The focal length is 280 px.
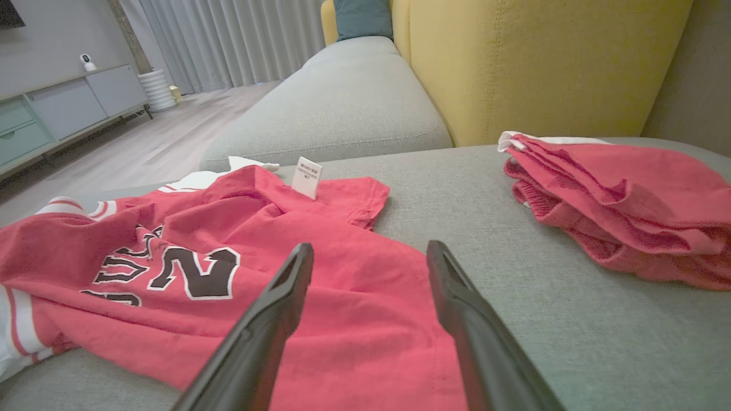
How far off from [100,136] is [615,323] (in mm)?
3435

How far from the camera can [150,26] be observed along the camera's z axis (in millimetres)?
3036

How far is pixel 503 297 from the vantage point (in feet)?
0.58

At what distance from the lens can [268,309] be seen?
78mm

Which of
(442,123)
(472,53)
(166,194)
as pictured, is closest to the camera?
(166,194)

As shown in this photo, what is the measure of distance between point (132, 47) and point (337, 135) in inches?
138.80

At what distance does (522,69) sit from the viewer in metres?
0.42

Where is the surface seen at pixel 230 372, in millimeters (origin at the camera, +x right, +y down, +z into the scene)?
(-29, 31, 60)

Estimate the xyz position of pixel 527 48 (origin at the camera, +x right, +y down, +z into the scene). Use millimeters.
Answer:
(238, -265, 402)

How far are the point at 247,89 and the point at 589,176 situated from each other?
3.73 metres

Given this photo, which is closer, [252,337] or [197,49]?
[252,337]

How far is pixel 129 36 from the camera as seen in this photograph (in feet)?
8.69

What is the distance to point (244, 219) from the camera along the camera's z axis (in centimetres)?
26.8

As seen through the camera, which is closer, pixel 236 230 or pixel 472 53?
pixel 236 230

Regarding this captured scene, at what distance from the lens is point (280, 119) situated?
2.099 feet

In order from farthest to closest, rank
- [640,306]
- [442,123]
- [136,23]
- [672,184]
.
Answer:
[136,23], [442,123], [672,184], [640,306]

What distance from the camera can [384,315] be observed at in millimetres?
168

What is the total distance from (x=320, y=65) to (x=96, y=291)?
1305 mm

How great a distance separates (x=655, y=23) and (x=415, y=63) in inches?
33.39

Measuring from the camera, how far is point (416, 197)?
10.82 inches

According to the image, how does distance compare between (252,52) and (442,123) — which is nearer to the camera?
(442,123)

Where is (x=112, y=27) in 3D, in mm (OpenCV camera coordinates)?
(-2458, -1961, 2583)

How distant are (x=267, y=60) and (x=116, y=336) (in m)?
3.88
